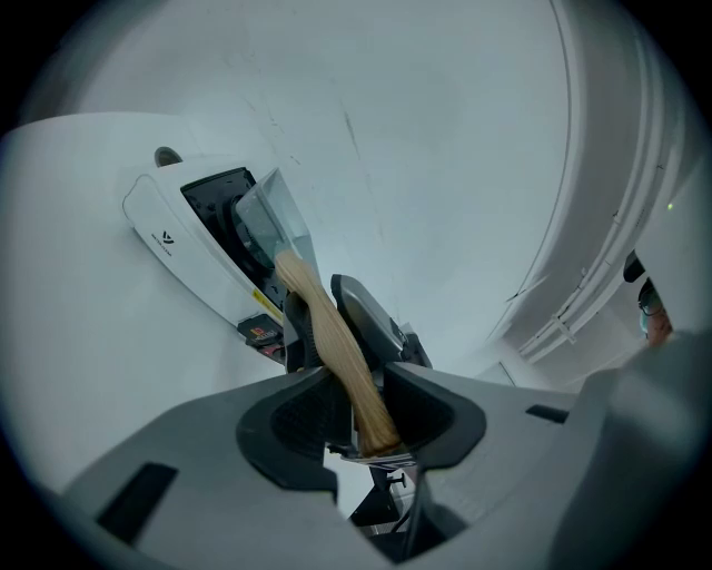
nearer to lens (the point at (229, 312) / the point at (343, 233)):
point at (229, 312)
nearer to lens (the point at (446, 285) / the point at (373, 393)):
point at (373, 393)
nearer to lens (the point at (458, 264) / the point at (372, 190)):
point at (372, 190)
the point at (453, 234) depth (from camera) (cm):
53.9
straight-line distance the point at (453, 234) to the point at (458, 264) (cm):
16.8
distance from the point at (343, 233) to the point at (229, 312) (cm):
34.0
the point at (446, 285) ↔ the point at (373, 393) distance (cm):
74.9
